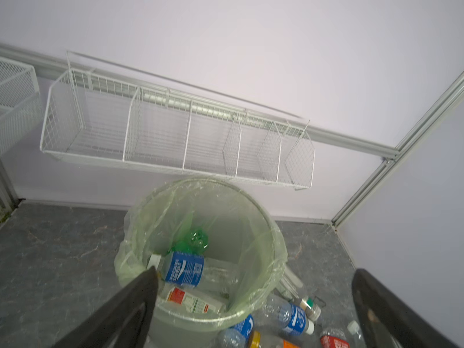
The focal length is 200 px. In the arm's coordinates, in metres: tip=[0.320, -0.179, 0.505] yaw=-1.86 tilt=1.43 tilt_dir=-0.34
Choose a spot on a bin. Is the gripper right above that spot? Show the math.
Bin: at (204, 201)
Spot straight below the gripper: below the image
Offset right in the image: about -0.016 m
Offset up in the image: about 0.298 m
Image right, in the arm's axes = (cos(yaw), sin(yaw)) = (cos(-1.86), sin(-1.86)) = (-0.285, -0.958)
Image up, in the arm's axes = (-sin(yaw), cos(yaw)) = (0.958, -0.285)
Move = offset right * image right + offset up * image up = -0.016 * (-0.285, -0.958) + 0.298 * (0.958, -0.285) = (0.290, -0.070) m
Target = tip + move = (0.320, -0.179) + (0.290, -0.070) = (0.610, -0.249) m
Length of the move = sqrt(0.290^2 + (-0.070)^2) = 0.298 m
Lined up (within 0.02 m)? 0.298 >= 0.02, so no
